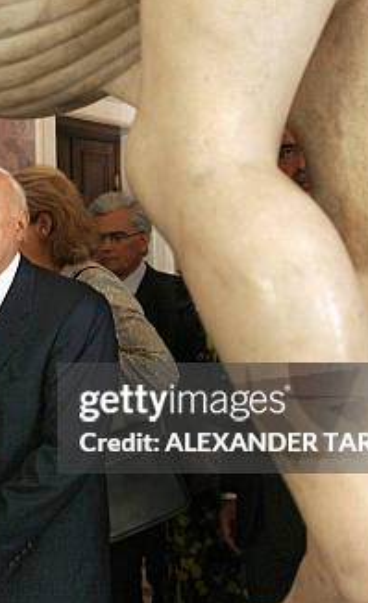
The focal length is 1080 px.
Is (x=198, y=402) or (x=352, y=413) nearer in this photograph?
(x=352, y=413)

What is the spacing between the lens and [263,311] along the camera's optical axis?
44.1 inches

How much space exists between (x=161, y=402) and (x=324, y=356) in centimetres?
68

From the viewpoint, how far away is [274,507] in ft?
8.11

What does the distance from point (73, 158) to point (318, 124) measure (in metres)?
6.21

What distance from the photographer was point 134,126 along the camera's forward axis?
1265mm

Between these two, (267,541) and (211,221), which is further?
(267,541)

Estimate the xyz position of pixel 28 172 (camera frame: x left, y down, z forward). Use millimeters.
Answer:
(423, -350, 2910)

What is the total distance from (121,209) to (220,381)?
1288mm

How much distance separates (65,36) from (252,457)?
43.0 inches

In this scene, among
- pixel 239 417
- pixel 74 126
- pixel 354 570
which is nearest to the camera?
pixel 354 570

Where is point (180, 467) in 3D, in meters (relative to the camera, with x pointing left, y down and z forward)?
(0.01, 0.33, 2.21)

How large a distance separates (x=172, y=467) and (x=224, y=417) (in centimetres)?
48

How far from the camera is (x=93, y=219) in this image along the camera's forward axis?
298cm

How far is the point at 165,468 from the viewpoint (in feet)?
7.44

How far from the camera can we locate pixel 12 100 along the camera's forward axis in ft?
4.78

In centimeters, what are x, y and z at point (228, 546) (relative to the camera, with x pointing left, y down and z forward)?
(-12, 64, 288)

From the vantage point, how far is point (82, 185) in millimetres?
7586

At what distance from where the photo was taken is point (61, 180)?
9.39ft

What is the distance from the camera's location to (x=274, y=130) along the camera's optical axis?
1.17m

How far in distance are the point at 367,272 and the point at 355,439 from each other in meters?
0.25

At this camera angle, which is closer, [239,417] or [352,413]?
[352,413]

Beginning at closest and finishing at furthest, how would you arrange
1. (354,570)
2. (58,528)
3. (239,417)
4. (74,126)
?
(354,570)
(239,417)
(58,528)
(74,126)
